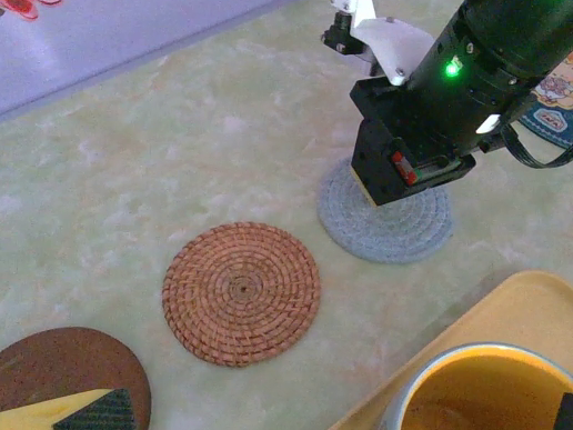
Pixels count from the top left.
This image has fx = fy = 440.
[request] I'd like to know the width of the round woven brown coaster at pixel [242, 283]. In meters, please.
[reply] 0.106
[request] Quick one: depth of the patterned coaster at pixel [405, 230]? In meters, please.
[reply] 0.334
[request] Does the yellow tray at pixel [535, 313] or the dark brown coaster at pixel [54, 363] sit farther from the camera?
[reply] yellow tray
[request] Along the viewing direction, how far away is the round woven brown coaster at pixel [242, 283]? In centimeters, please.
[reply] 30.4
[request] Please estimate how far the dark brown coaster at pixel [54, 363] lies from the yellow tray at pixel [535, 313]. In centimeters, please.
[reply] 31.6
